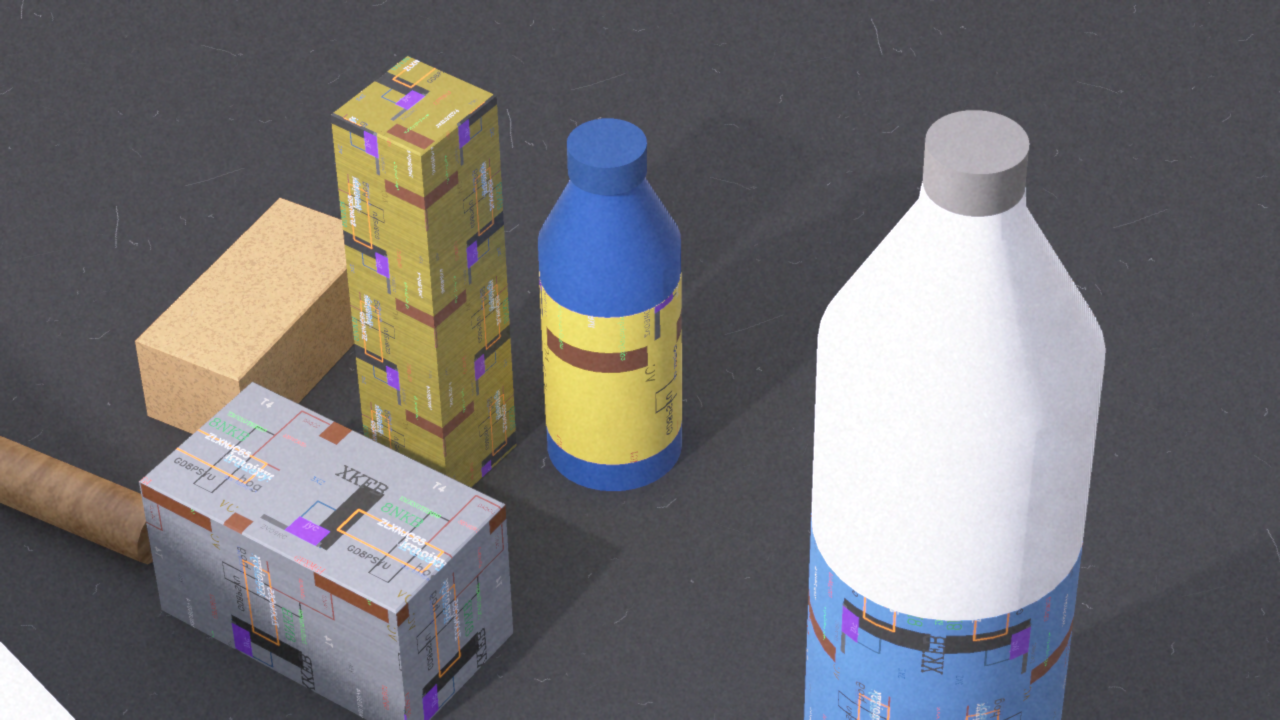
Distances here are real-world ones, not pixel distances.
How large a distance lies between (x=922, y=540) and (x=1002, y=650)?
58 millimetres

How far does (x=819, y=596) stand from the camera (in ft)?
3.202

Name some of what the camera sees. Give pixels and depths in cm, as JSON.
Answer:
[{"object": "bottle", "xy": [952, 453], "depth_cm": 89.2}]

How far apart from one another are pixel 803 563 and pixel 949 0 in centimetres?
38.7

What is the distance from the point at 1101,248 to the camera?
1313 millimetres

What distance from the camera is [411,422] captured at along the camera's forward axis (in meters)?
1.179

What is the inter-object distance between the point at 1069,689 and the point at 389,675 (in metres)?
0.255

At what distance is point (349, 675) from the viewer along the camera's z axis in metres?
1.105

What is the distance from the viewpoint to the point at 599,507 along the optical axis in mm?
1198

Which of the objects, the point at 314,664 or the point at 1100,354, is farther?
the point at 314,664

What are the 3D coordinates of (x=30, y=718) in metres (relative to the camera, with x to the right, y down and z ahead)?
(-0.145, 0.085, 0.713)

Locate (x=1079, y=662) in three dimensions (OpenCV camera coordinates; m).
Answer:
(0.166, 0.115, 1.133)

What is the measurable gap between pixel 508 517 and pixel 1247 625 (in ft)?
0.957

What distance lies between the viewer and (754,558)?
3.858ft

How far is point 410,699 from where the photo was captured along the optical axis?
1.096 metres

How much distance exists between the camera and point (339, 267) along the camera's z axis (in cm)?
124.3

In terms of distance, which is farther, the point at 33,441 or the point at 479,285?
the point at 33,441

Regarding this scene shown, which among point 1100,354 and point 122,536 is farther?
point 122,536
